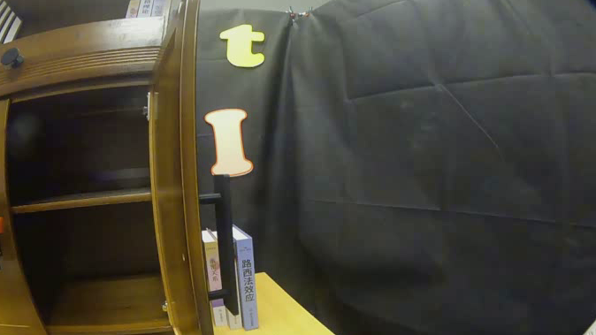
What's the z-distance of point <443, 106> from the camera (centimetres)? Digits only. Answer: 62
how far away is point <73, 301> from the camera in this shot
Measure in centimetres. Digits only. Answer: 43
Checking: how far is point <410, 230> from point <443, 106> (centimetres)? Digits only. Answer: 36
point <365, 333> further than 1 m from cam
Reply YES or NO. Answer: NO
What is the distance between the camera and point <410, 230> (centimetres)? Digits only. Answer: 66
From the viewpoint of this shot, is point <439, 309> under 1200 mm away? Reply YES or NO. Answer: YES
